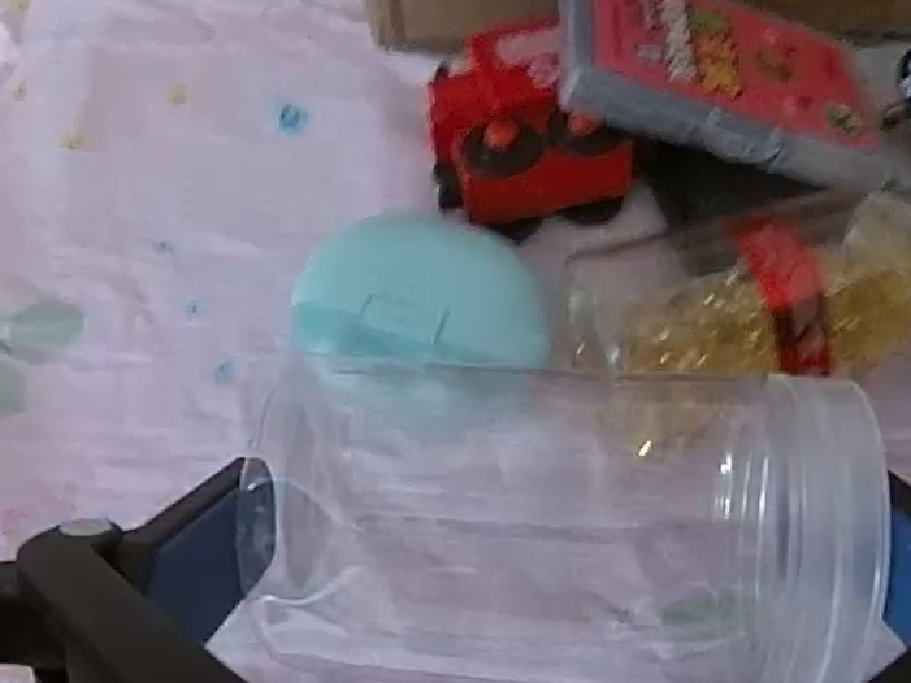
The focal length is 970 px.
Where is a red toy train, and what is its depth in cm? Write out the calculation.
Position in the image: (516, 160)
Edge pixels: (432, 147), (588, 117)
Apparent size = sqrt((588 - 432)^2 + (147 - 117)^2) = 159 px
Actual size: about 3.9 cm
Depth = focal length * actual size / apparent size = 970 * 3.9 / 159 = 23.8 cm
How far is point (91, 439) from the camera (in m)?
0.21
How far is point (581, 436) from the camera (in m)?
0.13
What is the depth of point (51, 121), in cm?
26.1
